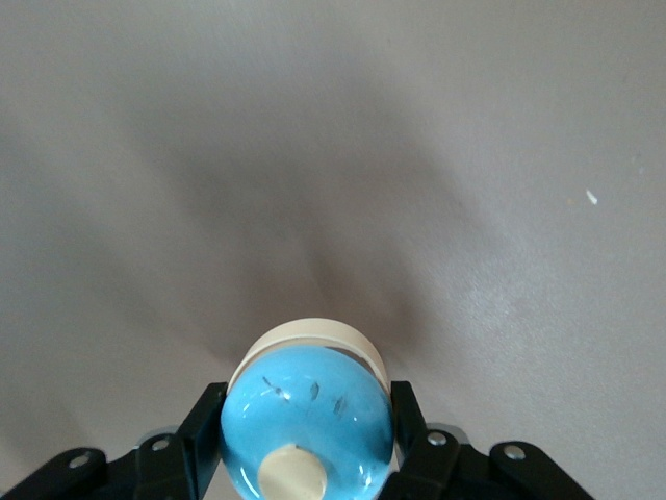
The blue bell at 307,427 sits 0.113 m from the camera.
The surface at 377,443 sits 0.118 m from the camera.
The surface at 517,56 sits 0.159 m from the camera.
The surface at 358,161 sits 0.171 m from the camera.
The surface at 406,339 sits 0.177 m from the camera.
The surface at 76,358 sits 0.198 m from the camera.
